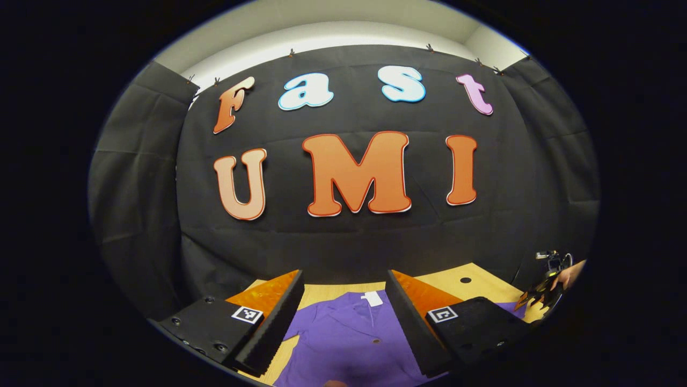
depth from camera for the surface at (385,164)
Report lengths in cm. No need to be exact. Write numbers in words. sixty-three centimetres
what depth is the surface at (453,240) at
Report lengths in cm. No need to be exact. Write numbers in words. sixty-seven centimetres
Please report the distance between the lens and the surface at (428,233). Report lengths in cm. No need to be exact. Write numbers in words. sixty-seven centimetres
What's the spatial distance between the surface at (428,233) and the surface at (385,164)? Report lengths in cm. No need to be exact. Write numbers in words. thirty-eight centimetres
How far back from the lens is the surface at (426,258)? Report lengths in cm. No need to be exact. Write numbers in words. seventy centimetres
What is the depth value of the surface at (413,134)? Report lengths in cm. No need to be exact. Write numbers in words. sixty-one centimetres
